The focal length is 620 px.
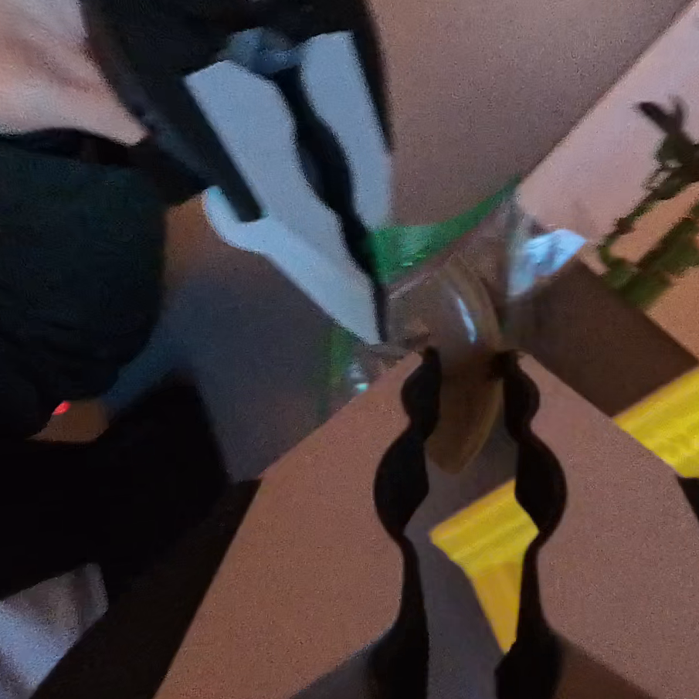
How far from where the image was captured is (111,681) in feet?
0.231

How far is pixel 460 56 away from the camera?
40.9 cm

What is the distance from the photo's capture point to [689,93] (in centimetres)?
31.1

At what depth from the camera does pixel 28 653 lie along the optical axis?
0.362 m

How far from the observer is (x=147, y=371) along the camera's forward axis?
480 mm

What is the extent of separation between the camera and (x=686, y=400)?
0.592ft

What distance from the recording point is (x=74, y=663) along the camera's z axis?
7.3cm

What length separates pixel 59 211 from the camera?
32.4 cm

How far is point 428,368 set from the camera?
0.124 m

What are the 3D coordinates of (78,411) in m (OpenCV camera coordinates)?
(-0.188, 0.050, 0.509)
